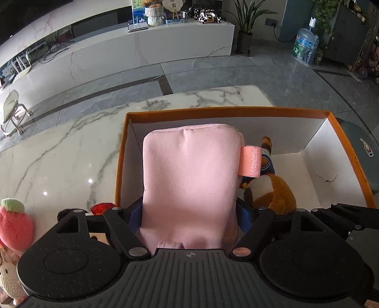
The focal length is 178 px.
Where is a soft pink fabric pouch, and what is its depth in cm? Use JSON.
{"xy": [189, 184], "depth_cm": 11.7}
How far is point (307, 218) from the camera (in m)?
0.08
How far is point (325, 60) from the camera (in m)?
1.66
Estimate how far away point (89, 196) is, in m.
0.24
